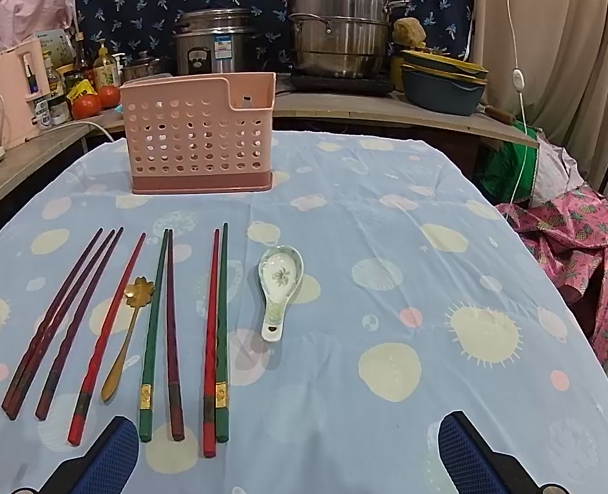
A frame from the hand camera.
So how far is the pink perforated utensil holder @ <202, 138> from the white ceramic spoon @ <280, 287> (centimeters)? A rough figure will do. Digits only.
23
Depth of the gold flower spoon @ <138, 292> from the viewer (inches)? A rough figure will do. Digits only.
11
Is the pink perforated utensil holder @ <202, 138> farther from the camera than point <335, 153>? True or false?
False
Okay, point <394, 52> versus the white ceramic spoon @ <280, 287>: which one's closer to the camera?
white ceramic spoon @ <280, 287>
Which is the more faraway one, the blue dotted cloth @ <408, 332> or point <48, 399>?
blue dotted cloth @ <408, 332>
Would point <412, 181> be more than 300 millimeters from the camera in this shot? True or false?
True
